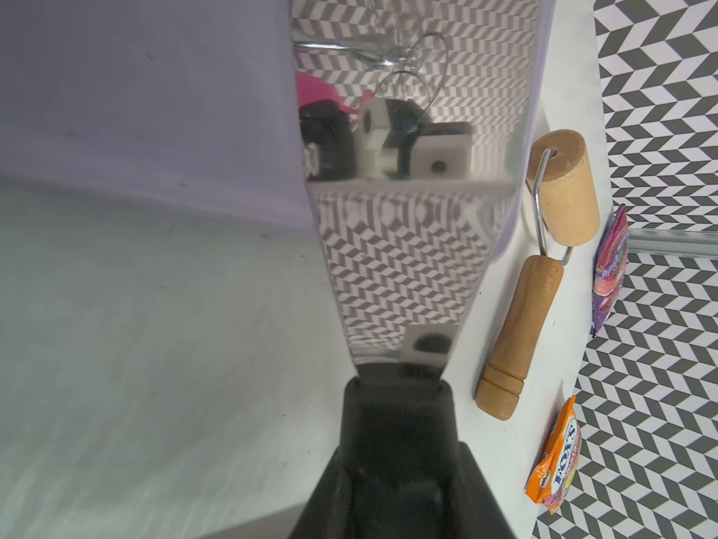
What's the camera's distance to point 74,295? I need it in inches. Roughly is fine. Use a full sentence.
In this image, the depth of point 74,295 is roughly 3 in.
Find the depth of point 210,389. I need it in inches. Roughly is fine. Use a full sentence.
The camera sees point 210,389 at a depth of 4 in.
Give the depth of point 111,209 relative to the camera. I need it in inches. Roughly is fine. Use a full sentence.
The distance from the camera to point 111,209 comes out to 3 in.
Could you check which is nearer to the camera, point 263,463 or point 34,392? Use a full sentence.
From the camera's viewpoint, the closer of point 263,463 and point 34,392 is point 34,392.
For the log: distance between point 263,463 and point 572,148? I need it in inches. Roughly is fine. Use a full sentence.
The distance from point 263,463 to point 572,148 is 10 in.
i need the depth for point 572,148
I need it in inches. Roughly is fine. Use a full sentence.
The range from the camera to point 572,148 is 8 in.
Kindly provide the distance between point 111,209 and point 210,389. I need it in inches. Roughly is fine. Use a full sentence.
The actual distance between point 111,209 and point 210,389 is close to 2 in.
